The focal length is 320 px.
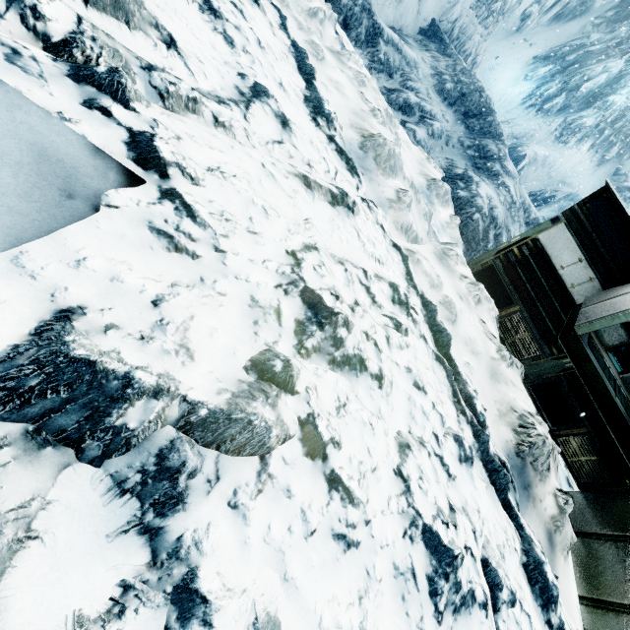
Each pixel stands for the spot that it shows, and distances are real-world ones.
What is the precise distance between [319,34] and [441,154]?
7.03 meters

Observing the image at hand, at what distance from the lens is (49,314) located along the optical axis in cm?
146

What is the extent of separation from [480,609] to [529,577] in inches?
92.2

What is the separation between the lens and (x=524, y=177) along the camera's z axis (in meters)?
24.6

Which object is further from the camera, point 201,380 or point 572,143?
point 572,143

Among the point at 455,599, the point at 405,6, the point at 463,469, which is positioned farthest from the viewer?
the point at 405,6

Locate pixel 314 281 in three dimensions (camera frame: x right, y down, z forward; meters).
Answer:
(0.00, -0.33, 3.09)

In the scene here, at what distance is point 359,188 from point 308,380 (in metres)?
5.09

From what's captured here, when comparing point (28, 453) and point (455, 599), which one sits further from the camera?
point (455, 599)

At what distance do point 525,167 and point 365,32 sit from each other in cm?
1753

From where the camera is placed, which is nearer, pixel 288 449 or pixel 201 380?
pixel 201 380

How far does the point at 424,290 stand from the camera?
21.7ft

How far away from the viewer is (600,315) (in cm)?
527

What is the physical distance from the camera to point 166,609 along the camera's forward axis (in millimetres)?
1343

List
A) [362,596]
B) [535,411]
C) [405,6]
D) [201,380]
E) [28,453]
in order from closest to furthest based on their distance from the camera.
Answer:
[28,453] → [201,380] → [362,596] → [535,411] → [405,6]

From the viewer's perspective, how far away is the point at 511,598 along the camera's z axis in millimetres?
3453

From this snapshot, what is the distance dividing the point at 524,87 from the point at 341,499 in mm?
36228

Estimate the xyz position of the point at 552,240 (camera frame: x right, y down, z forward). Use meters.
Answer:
(6.10, -1.91, 8.09)

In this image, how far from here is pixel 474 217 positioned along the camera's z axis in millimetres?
12211

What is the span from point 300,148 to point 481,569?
18.9ft

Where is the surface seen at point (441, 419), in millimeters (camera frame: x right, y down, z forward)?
(1689, 1400, 4207)

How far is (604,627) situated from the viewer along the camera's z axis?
213 inches

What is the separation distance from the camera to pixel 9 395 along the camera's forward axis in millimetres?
1235
